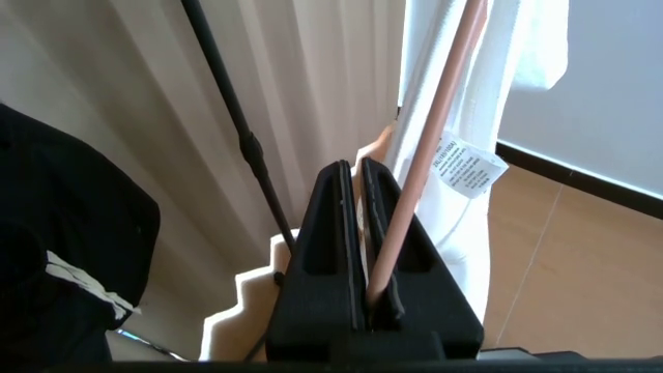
Work out how far the surface at x=632, y=294 is from the camera's viewpoint.
1: 181 centimetres
2: 108 centimetres
2: 108 centimetres
Determine whether the surface at x=610, y=93 or the surface at x=147, y=133 is closer to the camera.
1: the surface at x=610, y=93
2: the surface at x=147, y=133
2: the surface at x=147, y=133
The surface at x=550, y=189 is it farther from camera than the surface at x=246, y=326?
1: Yes
2: No
1: Yes
Which is nearer to the camera, would you say: the surface at x=115, y=50 or the surface at x=598, y=56?
1: the surface at x=115, y=50
2: the surface at x=598, y=56
1: the surface at x=115, y=50
